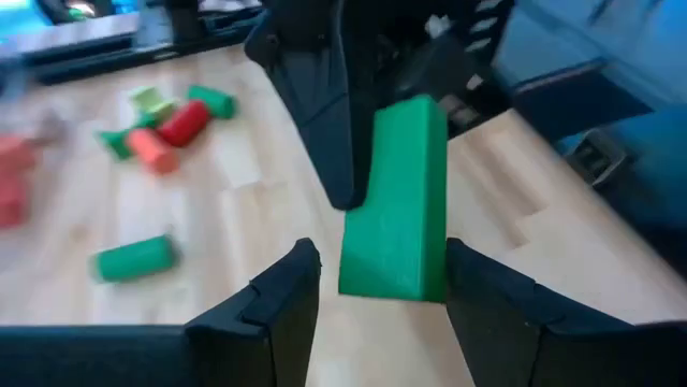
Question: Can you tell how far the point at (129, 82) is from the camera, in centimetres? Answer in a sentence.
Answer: The camera is separated from the point at (129, 82) by 50.4 cm.

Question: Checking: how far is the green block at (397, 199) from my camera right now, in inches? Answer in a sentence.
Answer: The camera sees the green block at (397, 199) at a depth of 4.0 in.

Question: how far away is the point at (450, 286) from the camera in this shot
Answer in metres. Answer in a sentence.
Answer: The camera sees the point at (450, 286) at a depth of 0.097 m.

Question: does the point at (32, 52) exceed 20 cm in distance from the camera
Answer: Yes

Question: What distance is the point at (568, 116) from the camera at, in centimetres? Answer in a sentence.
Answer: In this image, the depth of the point at (568, 116) is roughly 155.7 cm.

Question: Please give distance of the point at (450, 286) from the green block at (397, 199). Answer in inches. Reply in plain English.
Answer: Straight-line distance, the point at (450, 286) to the green block at (397, 199): 1.1 in.

